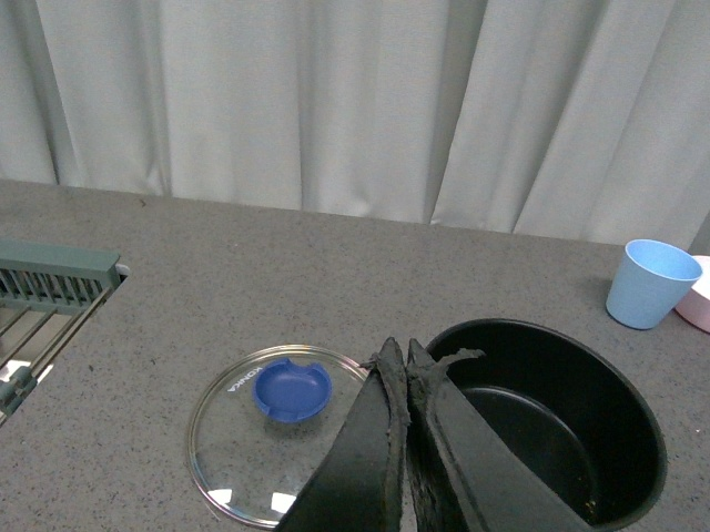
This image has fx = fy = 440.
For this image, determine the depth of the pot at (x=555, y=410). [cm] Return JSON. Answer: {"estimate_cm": 38.4}
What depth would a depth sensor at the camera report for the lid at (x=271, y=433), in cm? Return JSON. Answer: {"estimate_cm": 36.3}
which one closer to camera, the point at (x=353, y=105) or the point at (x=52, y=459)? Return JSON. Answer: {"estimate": "point at (x=52, y=459)"}
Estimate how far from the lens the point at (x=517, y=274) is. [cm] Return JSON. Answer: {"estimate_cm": 58.6}
